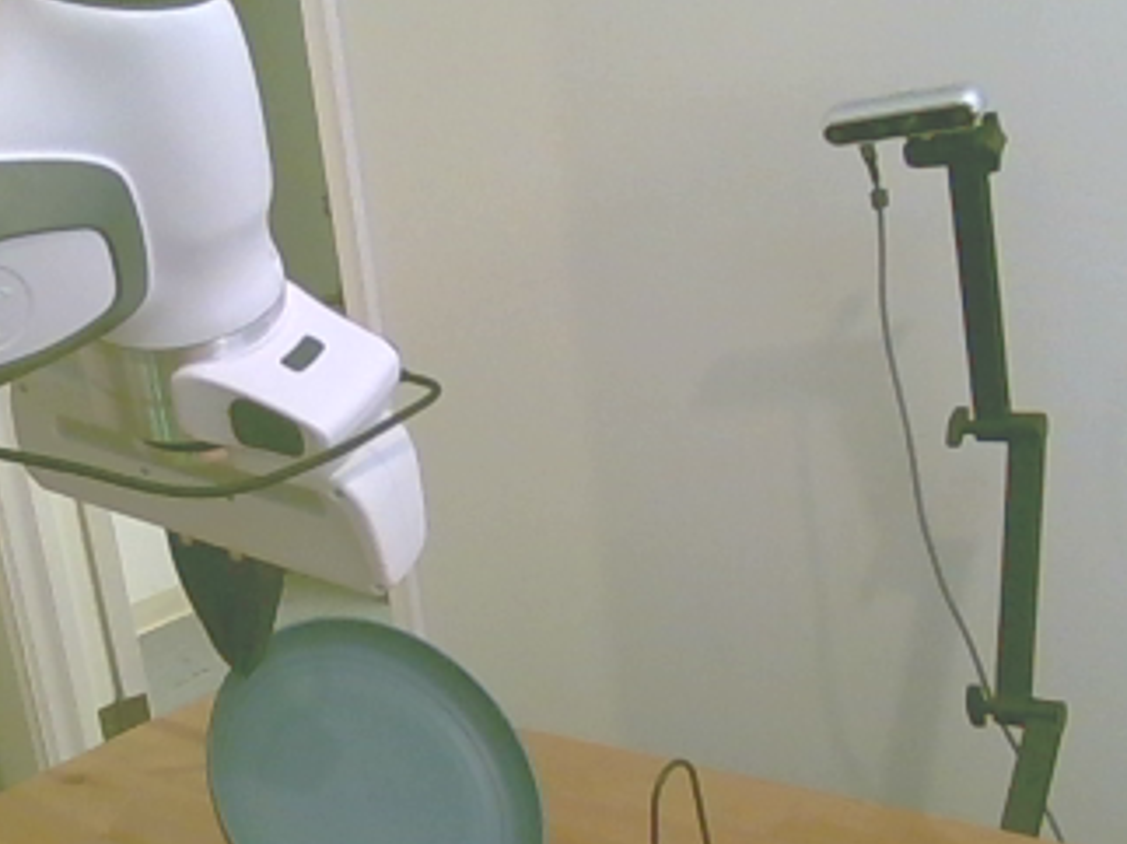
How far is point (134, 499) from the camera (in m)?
0.628
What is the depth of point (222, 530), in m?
0.614
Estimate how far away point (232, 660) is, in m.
0.691
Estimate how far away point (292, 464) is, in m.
0.553
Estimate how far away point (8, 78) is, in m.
0.450
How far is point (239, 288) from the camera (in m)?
0.528
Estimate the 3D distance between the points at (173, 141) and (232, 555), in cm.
21.6
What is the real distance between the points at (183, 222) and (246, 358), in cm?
6.6
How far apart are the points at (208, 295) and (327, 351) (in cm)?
5.7
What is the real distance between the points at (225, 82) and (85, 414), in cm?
18.5
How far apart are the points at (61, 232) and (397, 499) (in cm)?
18.0
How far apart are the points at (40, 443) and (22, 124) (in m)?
0.211
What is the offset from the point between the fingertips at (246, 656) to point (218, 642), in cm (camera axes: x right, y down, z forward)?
-1.1, -0.9, -1.7
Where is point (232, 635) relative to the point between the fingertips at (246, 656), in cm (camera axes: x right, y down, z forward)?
-0.3, -1.3, -2.6
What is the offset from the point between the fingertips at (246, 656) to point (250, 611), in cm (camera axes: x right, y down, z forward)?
0.9, -2.6, -4.5
